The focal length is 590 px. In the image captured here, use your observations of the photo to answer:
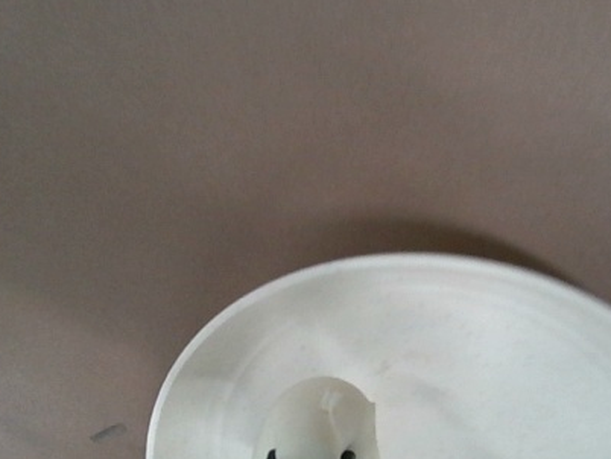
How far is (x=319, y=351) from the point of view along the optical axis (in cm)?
20.0

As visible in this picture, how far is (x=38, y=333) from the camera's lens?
9.38 inches

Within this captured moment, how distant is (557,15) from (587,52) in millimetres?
13

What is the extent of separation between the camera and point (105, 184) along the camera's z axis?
0.690 ft

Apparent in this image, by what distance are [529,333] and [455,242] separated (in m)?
0.037

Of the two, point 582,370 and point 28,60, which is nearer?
point 582,370

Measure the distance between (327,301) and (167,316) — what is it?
0.213 ft

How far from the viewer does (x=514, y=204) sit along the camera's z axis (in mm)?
172

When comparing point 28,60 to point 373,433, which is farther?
point 28,60

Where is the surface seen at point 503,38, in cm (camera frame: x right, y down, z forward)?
(5.4, -5.2, 16.2)

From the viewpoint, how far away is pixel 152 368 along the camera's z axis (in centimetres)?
22.7

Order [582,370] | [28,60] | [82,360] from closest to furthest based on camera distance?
[582,370] → [28,60] → [82,360]

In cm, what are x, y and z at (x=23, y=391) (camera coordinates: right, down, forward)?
(-11.9, 6.9, 25.0)

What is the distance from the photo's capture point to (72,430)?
0.818 ft

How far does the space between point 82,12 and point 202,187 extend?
64 mm

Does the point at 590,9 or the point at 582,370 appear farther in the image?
the point at 582,370

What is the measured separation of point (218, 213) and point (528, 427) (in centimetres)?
12.7

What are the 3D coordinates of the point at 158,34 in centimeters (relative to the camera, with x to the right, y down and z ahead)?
(-4.5, -5.9, 19.0)

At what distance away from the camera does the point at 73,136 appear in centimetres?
20.9

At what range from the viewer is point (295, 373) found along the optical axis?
0.663ft

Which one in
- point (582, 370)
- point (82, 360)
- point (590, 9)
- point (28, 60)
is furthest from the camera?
point (82, 360)

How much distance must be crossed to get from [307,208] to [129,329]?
3.43 inches

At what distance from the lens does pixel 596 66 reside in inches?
6.16
